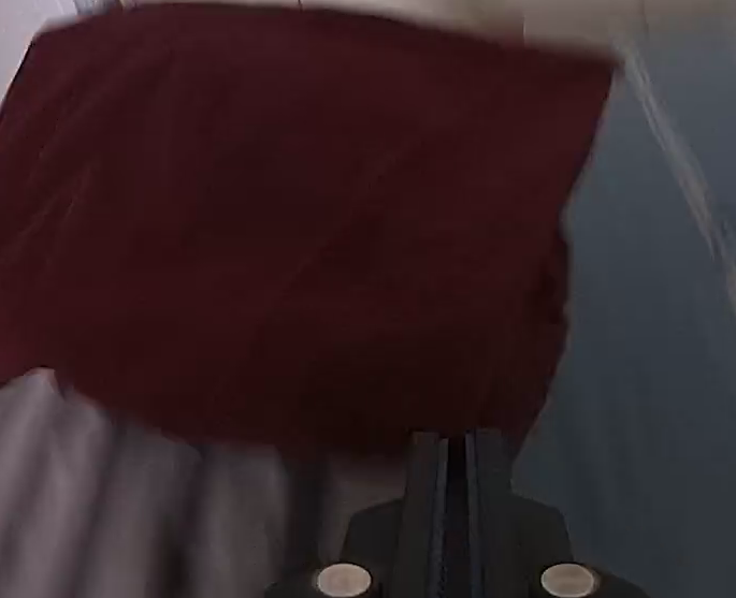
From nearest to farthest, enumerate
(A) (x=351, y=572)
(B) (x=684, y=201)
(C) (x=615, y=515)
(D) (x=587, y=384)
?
(A) (x=351, y=572), (C) (x=615, y=515), (D) (x=587, y=384), (B) (x=684, y=201)

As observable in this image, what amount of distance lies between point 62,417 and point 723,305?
24.50 inches

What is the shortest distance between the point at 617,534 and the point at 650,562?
0.029m

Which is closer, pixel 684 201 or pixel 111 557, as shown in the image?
pixel 111 557

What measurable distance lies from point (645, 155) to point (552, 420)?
347 mm

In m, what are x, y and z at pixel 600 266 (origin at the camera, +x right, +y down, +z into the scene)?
(0.200, -0.028, 0.547)

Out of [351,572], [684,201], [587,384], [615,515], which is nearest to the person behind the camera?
[351,572]

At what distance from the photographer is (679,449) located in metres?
0.398

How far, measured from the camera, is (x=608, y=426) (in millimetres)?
430

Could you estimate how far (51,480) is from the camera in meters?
0.558

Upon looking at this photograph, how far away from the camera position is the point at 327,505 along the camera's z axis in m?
0.453

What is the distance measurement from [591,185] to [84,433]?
55.9 centimetres

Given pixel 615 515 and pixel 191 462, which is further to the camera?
pixel 191 462

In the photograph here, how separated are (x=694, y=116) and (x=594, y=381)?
0.398 m

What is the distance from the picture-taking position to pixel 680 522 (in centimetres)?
36.0

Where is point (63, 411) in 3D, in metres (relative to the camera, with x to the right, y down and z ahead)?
(-0.316, 0.116, 0.626)

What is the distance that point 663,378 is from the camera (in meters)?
0.444

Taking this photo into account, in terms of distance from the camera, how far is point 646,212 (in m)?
0.579

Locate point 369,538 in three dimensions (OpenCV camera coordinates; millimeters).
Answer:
(0, 36, 96)

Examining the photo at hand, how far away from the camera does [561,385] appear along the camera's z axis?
1.544 ft

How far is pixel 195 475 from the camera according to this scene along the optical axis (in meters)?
0.508

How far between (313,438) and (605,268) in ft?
1.490
